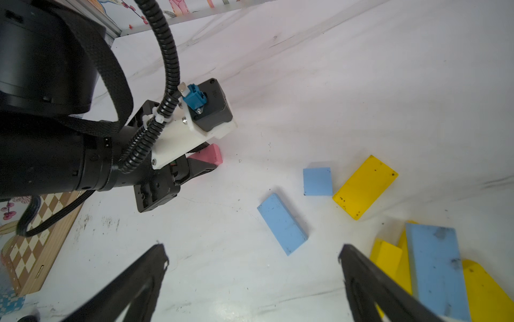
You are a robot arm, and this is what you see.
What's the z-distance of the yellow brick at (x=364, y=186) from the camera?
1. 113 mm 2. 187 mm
2
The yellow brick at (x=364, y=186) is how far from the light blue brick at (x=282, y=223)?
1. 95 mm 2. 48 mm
1
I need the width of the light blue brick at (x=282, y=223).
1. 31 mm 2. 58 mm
1
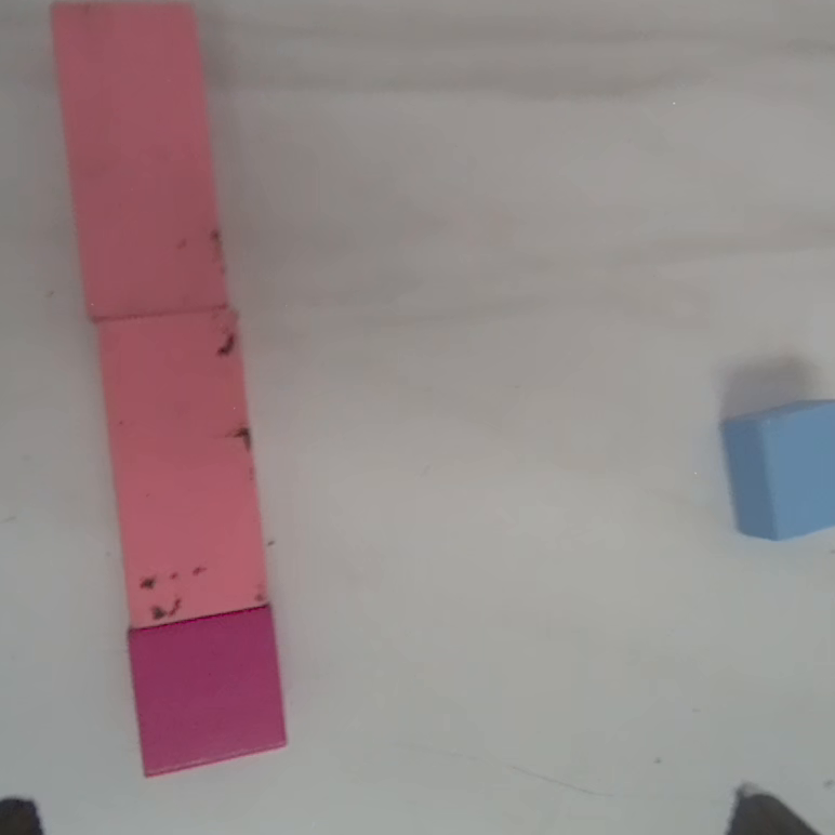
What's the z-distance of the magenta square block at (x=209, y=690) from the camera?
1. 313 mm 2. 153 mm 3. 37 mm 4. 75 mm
2
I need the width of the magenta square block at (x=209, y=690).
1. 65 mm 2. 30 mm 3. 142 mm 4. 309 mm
2
